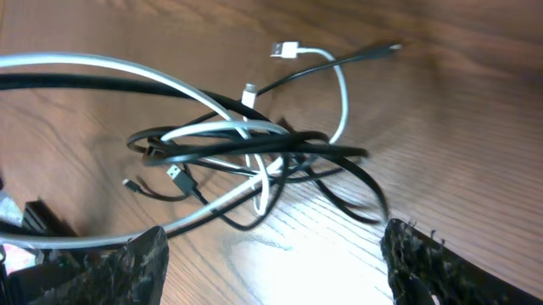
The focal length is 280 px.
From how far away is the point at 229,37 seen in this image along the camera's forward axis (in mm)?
294

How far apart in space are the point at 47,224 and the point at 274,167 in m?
0.477

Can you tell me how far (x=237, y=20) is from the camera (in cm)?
28.9

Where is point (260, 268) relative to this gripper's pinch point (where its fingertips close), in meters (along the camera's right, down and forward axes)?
(-0.009, 0.080, 0.174)

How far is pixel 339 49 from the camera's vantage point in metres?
0.232

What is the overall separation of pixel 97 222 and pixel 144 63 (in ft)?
0.838

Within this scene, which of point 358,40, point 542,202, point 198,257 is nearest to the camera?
point 542,202

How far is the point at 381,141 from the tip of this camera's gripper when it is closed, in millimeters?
153

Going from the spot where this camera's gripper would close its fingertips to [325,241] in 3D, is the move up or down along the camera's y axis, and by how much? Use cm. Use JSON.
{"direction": "down", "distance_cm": 4.2}

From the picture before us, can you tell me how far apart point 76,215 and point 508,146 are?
56.7cm

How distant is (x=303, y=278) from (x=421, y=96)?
18.0 centimetres

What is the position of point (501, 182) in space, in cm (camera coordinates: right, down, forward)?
(15.0, 2.0, 17.5)

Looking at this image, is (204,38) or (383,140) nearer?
(383,140)

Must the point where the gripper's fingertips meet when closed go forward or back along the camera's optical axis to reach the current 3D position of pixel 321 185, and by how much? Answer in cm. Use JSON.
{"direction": "forward", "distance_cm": 14.3}

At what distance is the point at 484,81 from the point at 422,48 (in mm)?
46

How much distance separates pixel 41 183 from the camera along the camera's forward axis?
0.529 m

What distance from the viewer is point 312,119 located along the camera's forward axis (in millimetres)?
243

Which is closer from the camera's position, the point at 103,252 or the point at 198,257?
the point at 198,257

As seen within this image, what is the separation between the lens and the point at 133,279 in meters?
0.073

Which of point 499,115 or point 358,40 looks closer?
point 499,115

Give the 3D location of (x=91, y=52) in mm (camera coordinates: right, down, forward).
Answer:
(-288, -161, 442)

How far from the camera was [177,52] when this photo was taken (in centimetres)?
33.5

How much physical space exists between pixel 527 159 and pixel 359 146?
0.103m

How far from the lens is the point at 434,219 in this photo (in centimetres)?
19.4

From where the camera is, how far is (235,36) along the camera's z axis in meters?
0.290

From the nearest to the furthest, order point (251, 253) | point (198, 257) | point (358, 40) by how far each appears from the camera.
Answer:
point (358, 40) → point (251, 253) → point (198, 257)

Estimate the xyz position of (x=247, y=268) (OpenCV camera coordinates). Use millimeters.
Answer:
(-22, 119, 277)
